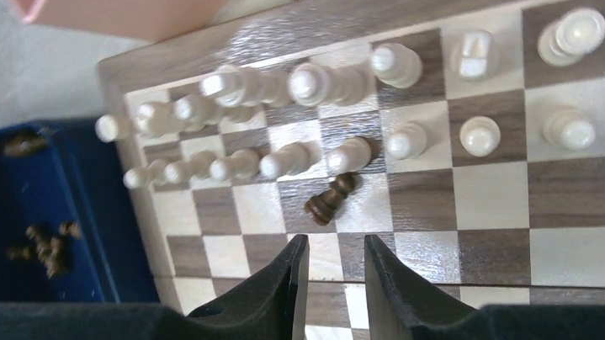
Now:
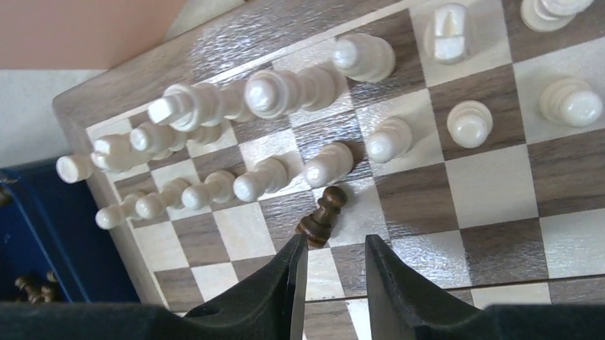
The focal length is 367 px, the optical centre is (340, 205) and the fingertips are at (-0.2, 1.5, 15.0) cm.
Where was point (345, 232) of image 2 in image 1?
[352, 219]
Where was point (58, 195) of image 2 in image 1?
[90, 151]
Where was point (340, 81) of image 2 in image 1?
[369, 83]
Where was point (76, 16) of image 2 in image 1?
out of view
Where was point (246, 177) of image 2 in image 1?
[273, 156]
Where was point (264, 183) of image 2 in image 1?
[287, 165]
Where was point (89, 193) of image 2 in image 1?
[116, 155]
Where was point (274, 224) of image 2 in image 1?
[288, 205]
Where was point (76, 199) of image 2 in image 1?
[102, 159]
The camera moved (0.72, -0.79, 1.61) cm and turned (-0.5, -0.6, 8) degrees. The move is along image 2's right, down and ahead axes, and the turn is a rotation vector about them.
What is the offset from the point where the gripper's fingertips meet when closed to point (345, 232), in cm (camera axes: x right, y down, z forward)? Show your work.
In image 1: (352, 219)
Lens distortion: small
Without the rotation = (352, 219) rotated by (0.5, 0.6, -8) degrees = (357, 214)
Parallax in y = 214 - 232 = -18 px
Pixels from centre = 214 - 205 = 9 px
Depth = (focal length * move down - pixels from centre * move ahead) / parallax = (367 * (-0.79) - 9 * 1.61) / (-18) = (-289.93 - 14.49) / (-18) = -304.42 / (-18) = 16.9 cm
Right of the camera = (x - centre x) * depth / focal length = (345 - 340) * 16.9 / 367 = 0.2 cm
Down from the camera = (y - centre y) * depth / focal length = (232 - 205) * 16.9 / 367 = 1.2 cm
From the fingertips = (right, down, depth) - fingertips = (0.2, 1.2, 16.9) - (-0.2, 1.5, 15.0) = (0.4, -0.3, 1.9) cm
Is that point where the fingertips would close? maybe
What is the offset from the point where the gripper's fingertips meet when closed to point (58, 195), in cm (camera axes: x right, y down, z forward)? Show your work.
In image 1: (90, 151)
Lens distortion: small
Without the rotation = (90, 151) rotated by (0.5, 0.6, -8) degrees = (90, 183)
Parallax in x = 90 - 58 = 32 px
Pixels from centre = 90 - 340 = -250 px
Depth = (focal length * move right - pixels from centre * move ahead) / parallax = (367 * 0.72 - (-250) * 1.61) / 32 = (264.24 - (-402.5)) / 32 = 666.74 / 32 = 20.8 cm
Right of the camera ~ -16.2 cm
Down from the camera ~ -0.6 cm
From the fingertips = (right, down, depth) - fingertips = (-16.2, -0.6, 20.8) - (-0.2, 1.5, 15.0) = (-16.0, -2.1, 5.8) cm
Is that point where the fingertips would close? no
